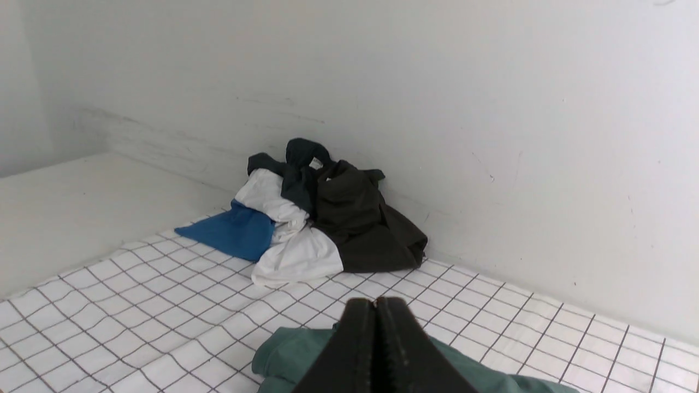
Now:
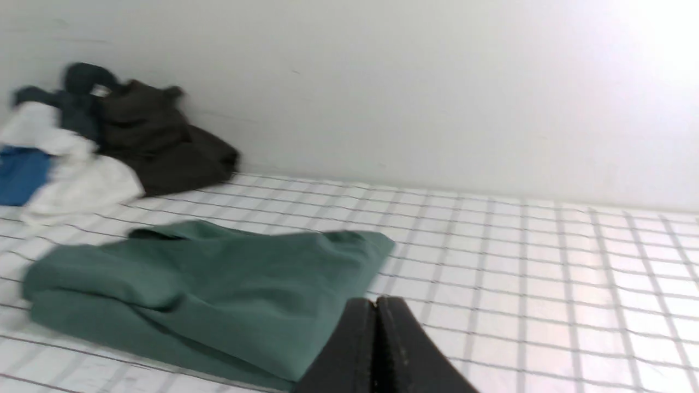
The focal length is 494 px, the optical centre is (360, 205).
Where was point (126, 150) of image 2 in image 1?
[333, 226]
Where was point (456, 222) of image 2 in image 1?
[659, 380]
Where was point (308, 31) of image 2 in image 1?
[523, 146]
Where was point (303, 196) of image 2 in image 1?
[490, 302]
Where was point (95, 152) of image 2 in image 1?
[308, 221]
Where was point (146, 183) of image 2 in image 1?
[346, 260]
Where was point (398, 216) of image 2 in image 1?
[592, 355]
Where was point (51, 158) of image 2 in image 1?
[275, 224]
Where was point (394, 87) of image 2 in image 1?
[608, 214]
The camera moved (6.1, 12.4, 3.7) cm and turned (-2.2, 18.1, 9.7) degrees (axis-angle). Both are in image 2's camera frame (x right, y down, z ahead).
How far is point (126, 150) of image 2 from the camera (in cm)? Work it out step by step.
Same point in image 1: (333, 226)
Lens distortion: small
With the camera's turn undone = (333, 226) rotated by (2.2, -18.1, -9.7) degrees = (172, 226)
Disparity in y = 226 - 150 = 76 px
Pixels from centre = 226 - 205 = 21 px
Depth = (focal length * move down - pixels from centre * move ahead) / disparity = (494 * 12.4 - 21 * 3.7) / 76 = (6125.6 - 77.7) / 76 = 6047.9 / 76 = 79.6 cm
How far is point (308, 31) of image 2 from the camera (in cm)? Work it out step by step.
Same point in image 1: (523, 146)
Lens distortion: small
With the camera's turn undone = (523, 146) rotated by (2.2, -18.1, -9.7) degrees = (349, 117)
Disparity in y = 117 - 31 = 86 px
Pixels from centre = 117 - 205 = -88 px
Depth = (focal length * move down - pixels from centre * move ahead) / disparity = (494 * 12.4 - (-88) * 3.7) / 86 = (6125.6 - (-325.6)) / 86 = 6451.2 / 86 = 75.0 cm
